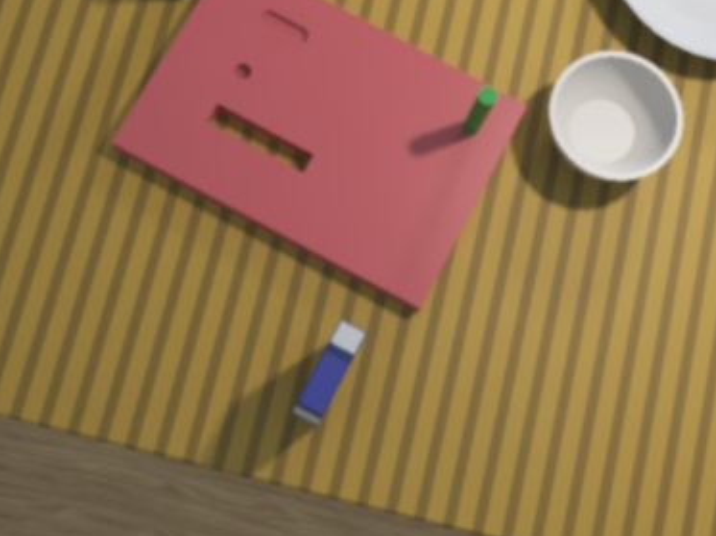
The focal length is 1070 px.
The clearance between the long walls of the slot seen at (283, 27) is 1 cm.
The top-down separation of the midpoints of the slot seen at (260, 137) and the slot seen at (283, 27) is 7 cm.
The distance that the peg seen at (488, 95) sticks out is 5 cm.
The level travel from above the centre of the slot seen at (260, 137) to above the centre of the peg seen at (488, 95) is 13 cm.
